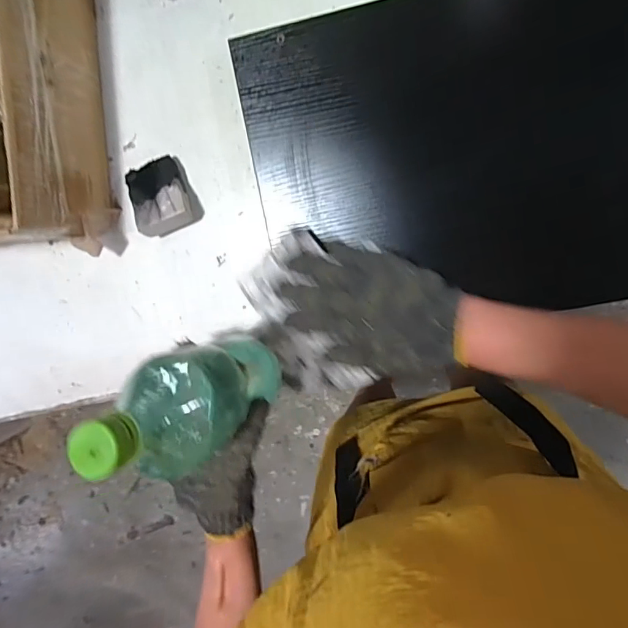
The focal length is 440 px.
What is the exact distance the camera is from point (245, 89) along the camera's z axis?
0.41m

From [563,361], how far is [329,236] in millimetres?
223

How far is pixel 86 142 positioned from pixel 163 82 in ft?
0.33

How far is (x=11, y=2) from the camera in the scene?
1.097 feet

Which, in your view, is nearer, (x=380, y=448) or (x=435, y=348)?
(x=435, y=348)

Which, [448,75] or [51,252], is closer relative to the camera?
[51,252]

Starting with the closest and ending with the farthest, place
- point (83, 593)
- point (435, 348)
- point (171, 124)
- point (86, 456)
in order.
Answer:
1. point (86, 456)
2. point (435, 348)
3. point (171, 124)
4. point (83, 593)

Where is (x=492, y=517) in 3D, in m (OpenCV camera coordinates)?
(0.100, 0.112, 0.257)

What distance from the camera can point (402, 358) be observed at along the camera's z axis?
0.38 m

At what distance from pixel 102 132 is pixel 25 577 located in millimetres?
1919

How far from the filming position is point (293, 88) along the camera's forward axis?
0.40m

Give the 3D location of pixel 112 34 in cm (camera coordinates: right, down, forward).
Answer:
(-20.9, -29.2, 44.1)

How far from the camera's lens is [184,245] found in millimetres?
470

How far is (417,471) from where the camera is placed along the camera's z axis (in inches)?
17.76

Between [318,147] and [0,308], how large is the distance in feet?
1.33

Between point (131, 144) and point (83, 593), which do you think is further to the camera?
point (83, 593)

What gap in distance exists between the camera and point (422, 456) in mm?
466

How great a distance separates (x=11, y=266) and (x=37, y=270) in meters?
0.03

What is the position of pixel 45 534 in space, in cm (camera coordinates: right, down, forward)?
(-96.3, 78.4, 170.2)

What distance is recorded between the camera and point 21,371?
52.5 cm

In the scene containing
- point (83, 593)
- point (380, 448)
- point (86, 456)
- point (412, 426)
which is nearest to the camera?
point (86, 456)

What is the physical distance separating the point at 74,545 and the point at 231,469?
5.714ft

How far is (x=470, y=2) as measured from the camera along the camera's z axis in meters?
0.53
